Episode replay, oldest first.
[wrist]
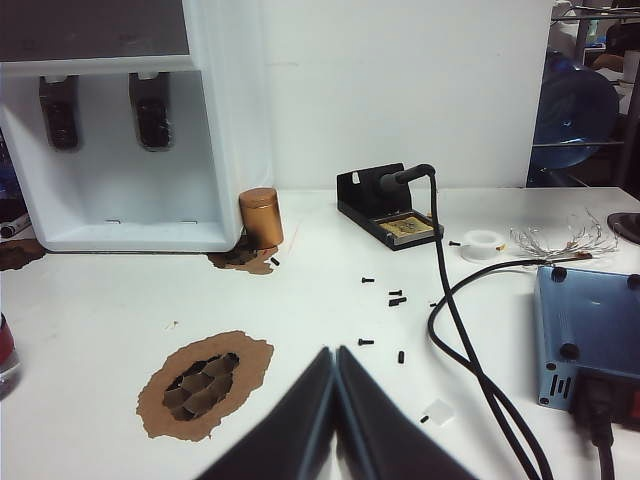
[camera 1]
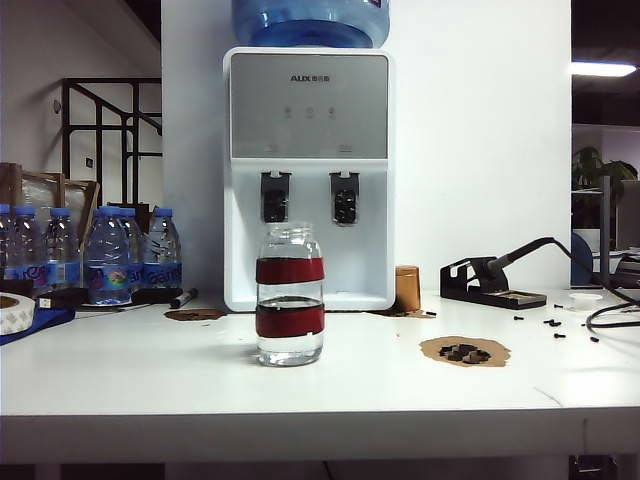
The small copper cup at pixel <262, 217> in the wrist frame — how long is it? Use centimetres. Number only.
7.7
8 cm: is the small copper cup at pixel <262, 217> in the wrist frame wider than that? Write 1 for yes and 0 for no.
0
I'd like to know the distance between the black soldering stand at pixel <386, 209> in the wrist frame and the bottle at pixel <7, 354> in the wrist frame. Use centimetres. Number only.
44.1
